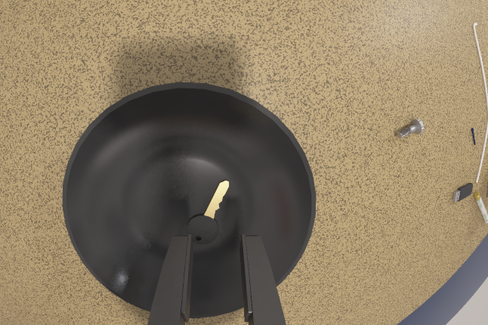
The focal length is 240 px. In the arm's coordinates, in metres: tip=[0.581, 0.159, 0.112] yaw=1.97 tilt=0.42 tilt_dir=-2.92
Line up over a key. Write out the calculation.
Key: at (207, 219)
Where the gripper would land: (210, 206)
Offset right in the image: about -0.003 m
Offset up in the image: about -0.009 m
Image right, in the arm's axes = (cos(yaw), sin(yaw)) = (cos(1.97), sin(1.97)) = (-0.389, 0.921)
Image up, in the arm's axes = (-sin(yaw), cos(yaw)) = (-0.921, -0.389)
Move = offset right * image right + offset up * image up = -0.003 * (-0.389, 0.921) + (-0.009) * (-0.921, -0.389) = (0.009, 0.001) m
Target = tip + move = (0.581, 0.159) + (0.009, 0.001) = (0.590, 0.160) m
Length of the move = sqrt(0.009^2 + 0.001^2) = 0.009 m
Lined up before the move (within 0.02 m)? 0.009 < 0.02, so yes
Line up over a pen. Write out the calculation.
Pen: at (481, 206)
Where the gripper would land: (210, 206)
Offset right in the image: about 0.417 m
Offset up in the image: about -0.043 m
Image right, in the arm's axes = (cos(yaw), sin(yaw)) = (cos(1.97), sin(1.97)) = (-0.389, 0.921)
Image up, in the arm's axes = (-sin(yaw), cos(yaw)) = (-0.921, -0.389)
Move = offset right * image right + offset up * image up = 0.417 * (-0.389, 0.921) + (-0.043) * (-0.921, -0.389) = (-0.123, 0.401) m
Target = tip + move = (0.581, 0.159) + (-0.123, 0.401) = (0.458, 0.560) m
Length of the move = sqrt((-0.123)^2 + 0.401^2) = 0.419 m
Lined up before the move (within 0.02 m)? 0.419 >= 0.02, so no
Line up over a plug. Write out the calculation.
Plug: at (462, 192)
Where the gripper would land: (210, 206)
Offset right in the image: about 0.316 m
Offset up in the image: about -0.011 m, ignoring height (the point only appears above the landing spot because of the viewpoint)
Image right, in the arm's axes = (cos(yaw), sin(yaw)) = (cos(1.97), sin(1.97)) = (-0.389, 0.921)
Image up, in the arm's axes = (-sin(yaw), cos(yaw)) = (-0.921, -0.389)
Move = offset right * image right + offset up * image up = 0.316 * (-0.389, 0.921) + (-0.011) * (-0.921, -0.389) = (-0.113, 0.295) m
Target = tip + move = (0.581, 0.159) + (-0.113, 0.295) = (0.468, 0.454) m
Length of the move = sqrt((-0.113)^2 + 0.295^2) = 0.316 m
Lined up before the move (within 0.02 m)? 0.316 >= 0.02, so no
